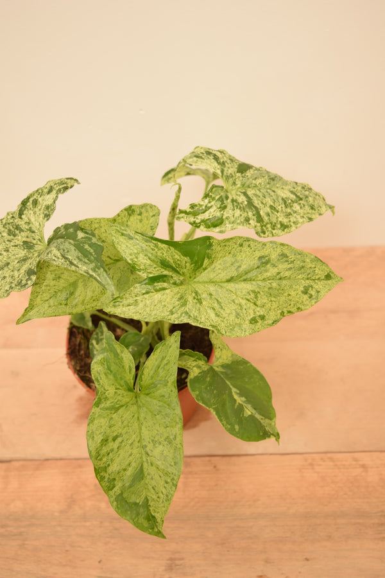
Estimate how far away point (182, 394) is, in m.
0.684
